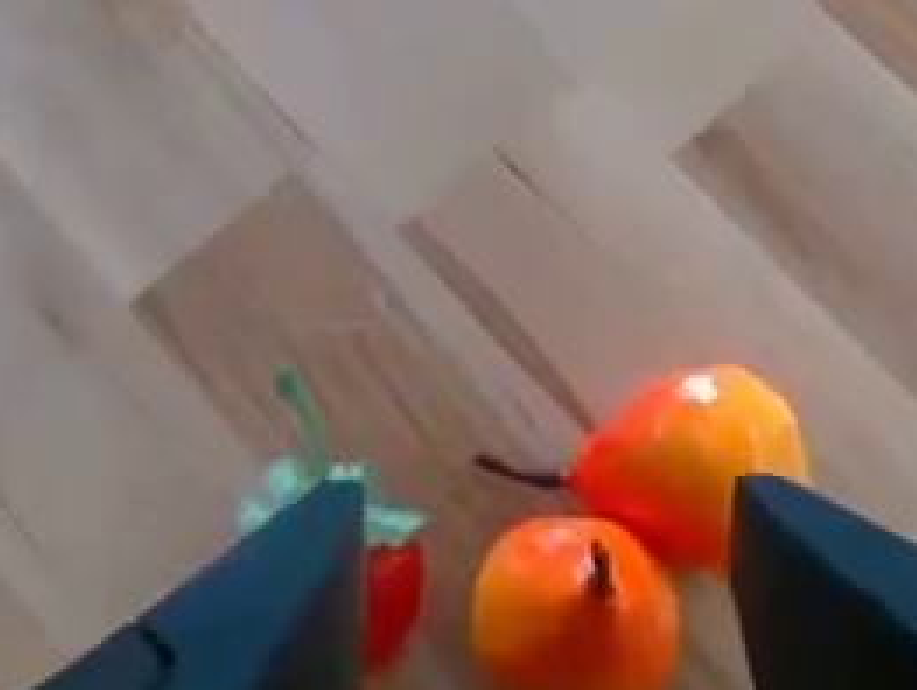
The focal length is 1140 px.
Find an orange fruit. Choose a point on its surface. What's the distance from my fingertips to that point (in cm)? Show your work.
Where the fingertips would meet: pixel (570, 514), depth ≈ 10.9 cm
Orange fruit: pixel (572, 607), depth ≈ 15.3 cm
Ahead = object depth - fingertip depth = 15.3 - 10.9 = 4.4 cm
Right of the fingertips ≈ 0.5 cm
Down from the fingertips ≈ 2.0 cm
Straight-line distance = √(ahead² + right² + down²) = √(4.4² + 0.5² + 2.0²) = 4.9 cm
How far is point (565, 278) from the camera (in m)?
0.20
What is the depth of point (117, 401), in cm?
19.0
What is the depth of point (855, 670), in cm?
8.0
